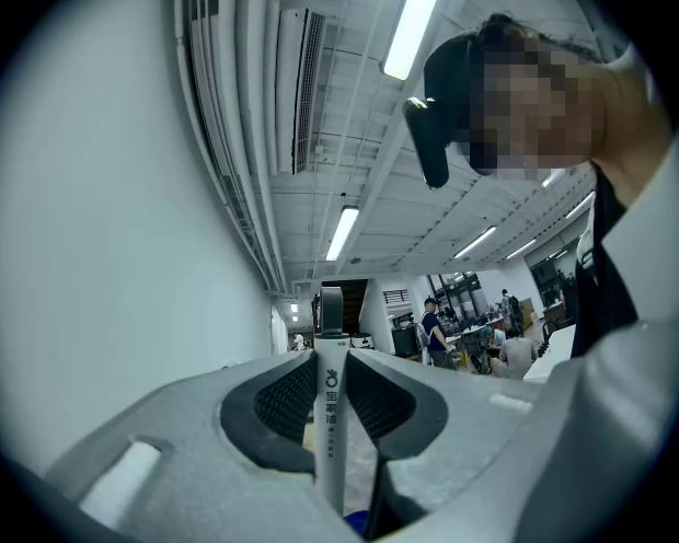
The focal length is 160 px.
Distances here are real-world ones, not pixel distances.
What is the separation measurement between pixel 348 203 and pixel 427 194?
1192mm

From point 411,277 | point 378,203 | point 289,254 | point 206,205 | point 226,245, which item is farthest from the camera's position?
point 411,277

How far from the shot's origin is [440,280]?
4881mm

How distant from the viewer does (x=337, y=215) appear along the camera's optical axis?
7.597ft

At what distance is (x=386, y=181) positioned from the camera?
187.8 centimetres

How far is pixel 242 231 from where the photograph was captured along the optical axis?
175.7 centimetres

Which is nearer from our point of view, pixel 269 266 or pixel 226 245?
pixel 226 245

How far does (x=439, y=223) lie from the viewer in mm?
2813

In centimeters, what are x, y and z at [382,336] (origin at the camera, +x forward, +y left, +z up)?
(379.7, -104.8, -157.4)

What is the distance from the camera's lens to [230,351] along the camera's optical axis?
1.480 m

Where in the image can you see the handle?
(328, 450)

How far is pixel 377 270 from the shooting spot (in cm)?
422.1

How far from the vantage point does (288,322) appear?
4792 millimetres

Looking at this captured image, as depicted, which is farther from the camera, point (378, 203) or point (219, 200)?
point (378, 203)

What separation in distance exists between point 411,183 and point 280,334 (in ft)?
15.536

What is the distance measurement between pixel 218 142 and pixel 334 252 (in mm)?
1991

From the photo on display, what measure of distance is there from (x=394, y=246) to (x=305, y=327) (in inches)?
140.78

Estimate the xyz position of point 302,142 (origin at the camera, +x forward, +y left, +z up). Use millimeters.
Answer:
(1141, 295, 1070)
